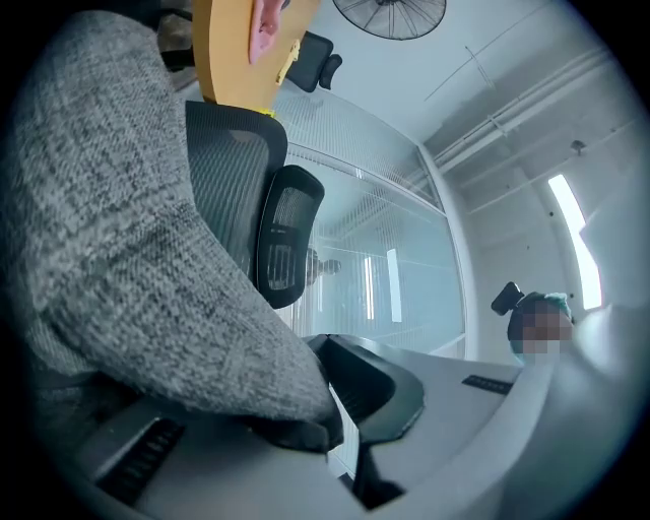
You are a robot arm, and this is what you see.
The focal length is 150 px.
distance camera to the point at [306, 147]: 70.0 cm
the point at [317, 217] distance from lens: 64.4 cm
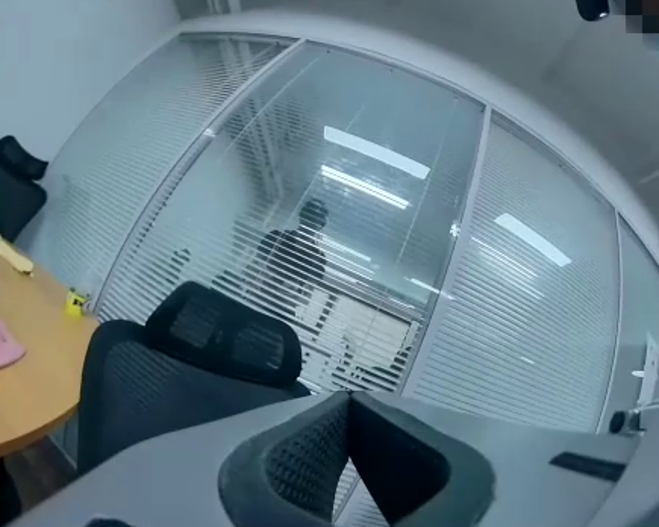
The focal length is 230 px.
distance camera to the point at [511, 417]: 55.1 cm
the point at [471, 88] distance from lens: 94.5 cm
